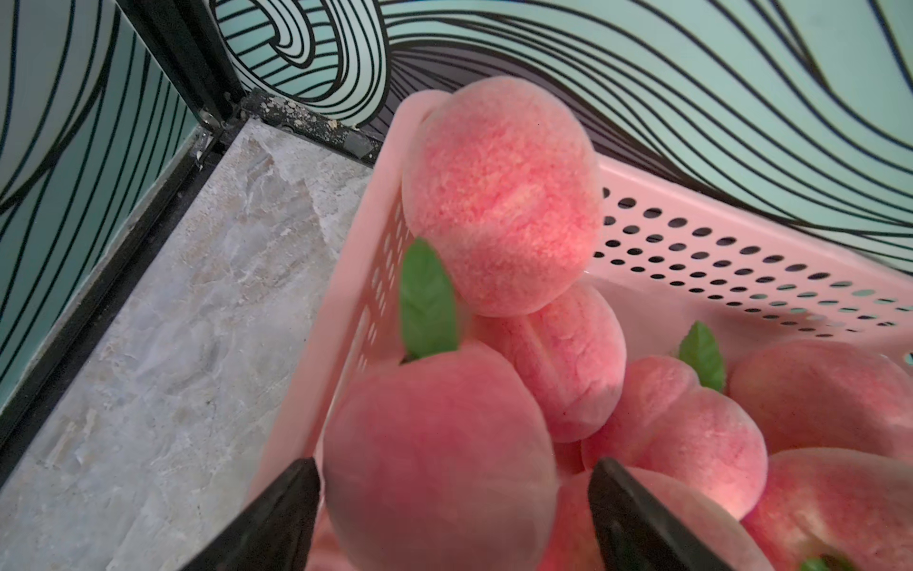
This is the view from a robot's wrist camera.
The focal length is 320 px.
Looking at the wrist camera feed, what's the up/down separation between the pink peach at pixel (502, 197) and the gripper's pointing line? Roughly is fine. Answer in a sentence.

The end-effector-frame vertical offset from the gripper line to the pink peach at pixel (502, 197) comes out to 0.07 m up.

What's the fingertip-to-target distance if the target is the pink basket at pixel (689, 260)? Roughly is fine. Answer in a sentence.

The pink basket at pixel (689, 260) sits 0.18 m from the gripper's fingertips.

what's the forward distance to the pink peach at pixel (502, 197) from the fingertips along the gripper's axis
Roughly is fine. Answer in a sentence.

Only counting the approach direction, the pink peach at pixel (502, 197) is forward of the fingertip plane by 0.04 m.

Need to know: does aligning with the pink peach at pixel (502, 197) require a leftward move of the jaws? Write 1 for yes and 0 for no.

0

